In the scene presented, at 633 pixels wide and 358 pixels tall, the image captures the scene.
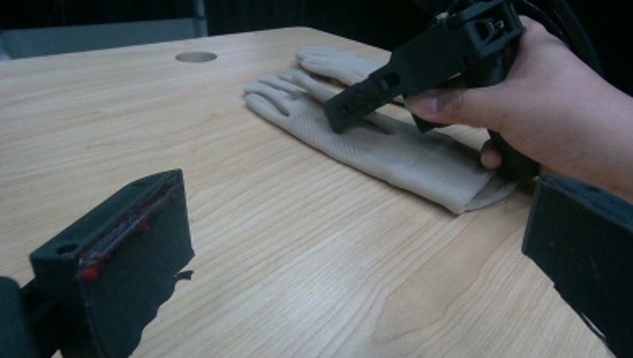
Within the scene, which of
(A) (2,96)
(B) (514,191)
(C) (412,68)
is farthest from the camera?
(A) (2,96)

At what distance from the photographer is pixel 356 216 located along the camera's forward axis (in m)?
0.20

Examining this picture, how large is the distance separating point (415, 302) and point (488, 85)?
0.13 metres

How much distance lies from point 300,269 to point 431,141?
0.16 m

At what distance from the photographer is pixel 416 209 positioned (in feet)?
0.70

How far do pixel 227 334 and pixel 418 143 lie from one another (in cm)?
19.0

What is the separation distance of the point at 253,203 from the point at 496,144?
157 mm

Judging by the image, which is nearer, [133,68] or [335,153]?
[335,153]

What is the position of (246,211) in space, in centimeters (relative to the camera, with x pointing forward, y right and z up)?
(19.9, -3.9, -1.8)

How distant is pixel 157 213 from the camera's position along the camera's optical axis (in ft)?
0.26

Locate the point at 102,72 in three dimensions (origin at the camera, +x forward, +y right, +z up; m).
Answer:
(0.372, -0.227, 0.114)

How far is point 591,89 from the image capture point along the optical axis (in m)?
0.17

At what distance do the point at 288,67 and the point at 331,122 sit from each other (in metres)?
0.19

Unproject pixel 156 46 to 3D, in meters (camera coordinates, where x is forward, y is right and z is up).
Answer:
(0.462, -0.212, 0.176)

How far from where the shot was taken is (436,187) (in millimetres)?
219

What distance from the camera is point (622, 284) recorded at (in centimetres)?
6.5

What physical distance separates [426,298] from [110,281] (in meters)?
0.13

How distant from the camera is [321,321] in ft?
0.48

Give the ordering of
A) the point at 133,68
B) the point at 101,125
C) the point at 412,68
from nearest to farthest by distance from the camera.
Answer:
the point at 412,68 < the point at 101,125 < the point at 133,68

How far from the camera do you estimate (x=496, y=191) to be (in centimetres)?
22.8

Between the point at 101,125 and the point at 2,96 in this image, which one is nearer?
the point at 101,125

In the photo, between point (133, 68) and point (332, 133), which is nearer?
point (332, 133)

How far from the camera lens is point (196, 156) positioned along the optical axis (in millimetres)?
244
